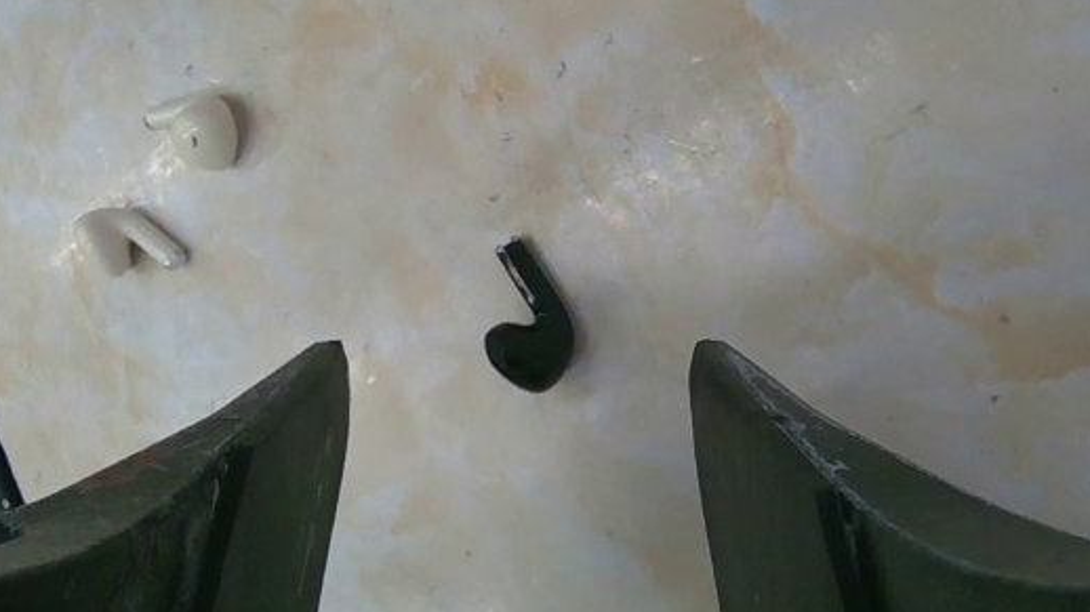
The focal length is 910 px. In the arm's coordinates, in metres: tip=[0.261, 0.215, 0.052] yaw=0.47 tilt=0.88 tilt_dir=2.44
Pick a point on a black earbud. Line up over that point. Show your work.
Black earbud: pixel (527, 345)
Where the gripper would land: (607, 321)
Offset right in the picture ~ -0.015 m
Offset up in the picture ~ -0.005 m
Picture right, in the arm's axes = (cos(yaw), sin(yaw)) = (cos(0.47), sin(0.47)) = (0.892, 0.453)
Picture up, in the arm's axes = (-sin(yaw), cos(yaw)) = (-0.453, 0.892)
Move = offset right * picture right + offset up * picture up = -0.015 * (0.892, 0.453) + (-0.005) * (-0.453, 0.892) = (-0.011, -0.011) m
Target = tip + move = (0.261, 0.215) + (-0.011, -0.011) = (0.250, 0.204) m
Length of the move = sqrt((-0.011)**2 + (-0.011)**2) = 0.016 m
Lined up to begin with (within 0.02 m)? 0.016 < 0.02, so yes
